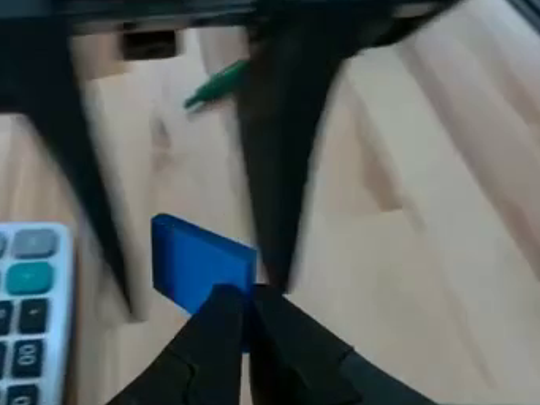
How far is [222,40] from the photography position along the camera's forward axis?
1.308ft

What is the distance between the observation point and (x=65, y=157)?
0.366 ft

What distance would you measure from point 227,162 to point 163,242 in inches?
7.50

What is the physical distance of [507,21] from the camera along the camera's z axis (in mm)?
393

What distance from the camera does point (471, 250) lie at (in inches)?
10.58

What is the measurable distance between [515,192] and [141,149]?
217 mm

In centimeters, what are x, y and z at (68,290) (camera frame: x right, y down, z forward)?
(-10.3, 4.5, 24.9)

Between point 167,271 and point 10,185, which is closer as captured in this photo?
point 167,271

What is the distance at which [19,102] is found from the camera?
0.11 meters

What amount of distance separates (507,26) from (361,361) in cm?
38.1

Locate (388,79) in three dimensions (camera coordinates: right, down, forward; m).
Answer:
(0.077, -0.081, 0.357)

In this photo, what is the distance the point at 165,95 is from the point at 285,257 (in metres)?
0.26

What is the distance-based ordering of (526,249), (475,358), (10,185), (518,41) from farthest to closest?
(518,41) > (10,185) > (526,249) > (475,358)

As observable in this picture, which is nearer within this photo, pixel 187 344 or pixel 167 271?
pixel 187 344

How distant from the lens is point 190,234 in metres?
0.12

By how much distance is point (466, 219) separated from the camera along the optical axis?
0.923 feet

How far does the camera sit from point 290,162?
0.401ft

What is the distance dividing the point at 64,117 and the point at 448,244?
0.705ft

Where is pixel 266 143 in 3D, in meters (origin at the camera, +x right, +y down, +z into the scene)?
(-0.001, -0.014, 0.125)

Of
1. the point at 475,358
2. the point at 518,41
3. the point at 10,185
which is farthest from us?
the point at 518,41

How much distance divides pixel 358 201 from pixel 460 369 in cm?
10.1

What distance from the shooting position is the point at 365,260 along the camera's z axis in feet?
0.88
